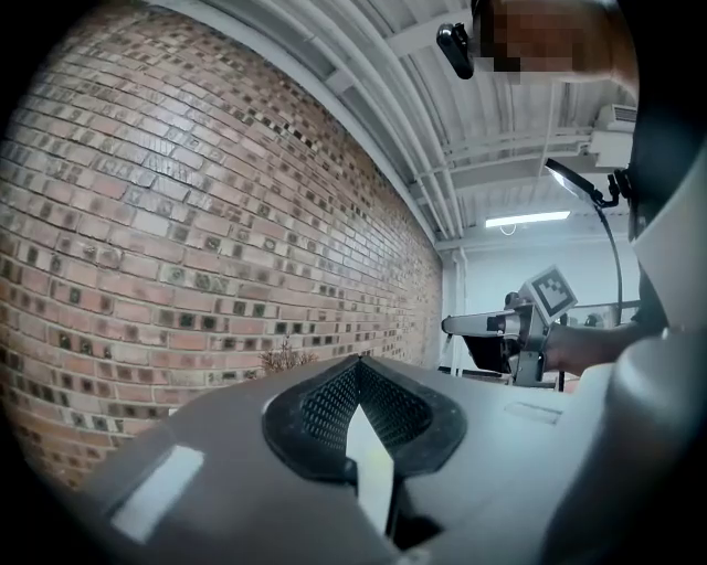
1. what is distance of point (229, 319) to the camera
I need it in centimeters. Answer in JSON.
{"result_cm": 45.6}
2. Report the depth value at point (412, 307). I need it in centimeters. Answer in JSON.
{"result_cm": 172.3}
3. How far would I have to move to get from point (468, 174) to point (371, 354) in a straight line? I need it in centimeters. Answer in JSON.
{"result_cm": 225.1}
